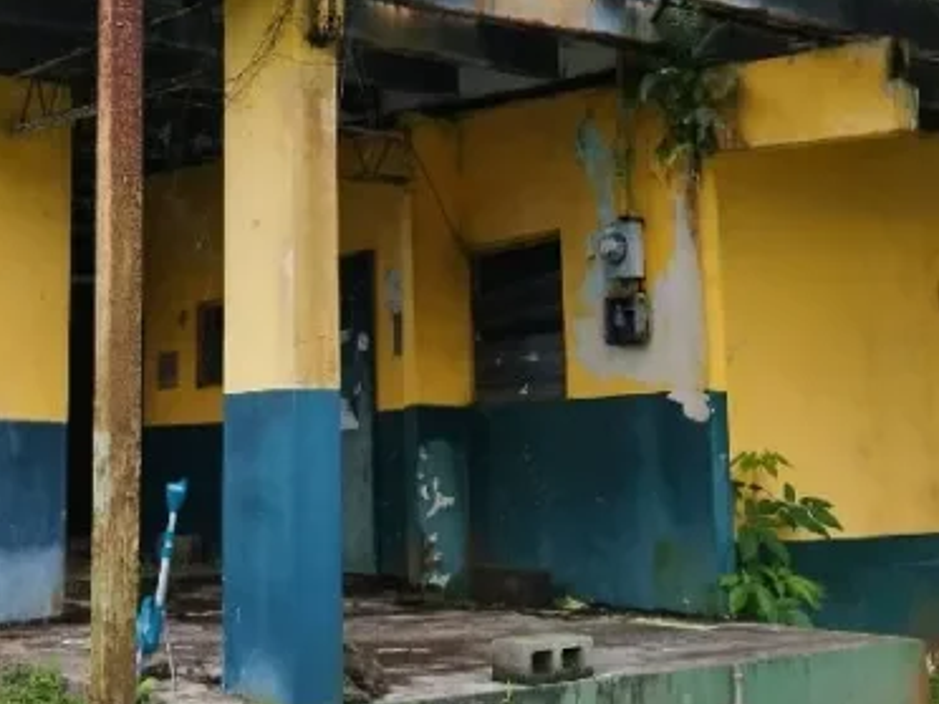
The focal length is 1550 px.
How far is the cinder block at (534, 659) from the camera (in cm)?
624.6
